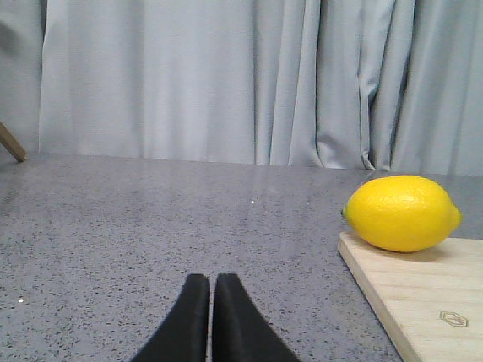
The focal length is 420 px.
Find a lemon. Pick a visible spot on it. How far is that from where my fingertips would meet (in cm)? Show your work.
Where the fingertips would meet: pixel (211, 303), depth ≈ 11.6 cm
Lemon: pixel (399, 213), depth ≈ 34.0 cm
Forward = object depth − fingertip depth = 34.0 − 11.6 = 22.4 cm
Right of the fingertips ≈ 15.2 cm
Down from the fingertips ≈ -1.1 cm
Distance = √(forward² + right² + down²) = √(22.4² + 15.2² + (-1.1)²) = 27.1 cm
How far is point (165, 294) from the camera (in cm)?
32.4
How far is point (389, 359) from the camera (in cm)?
26.4
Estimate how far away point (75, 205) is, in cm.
49.6
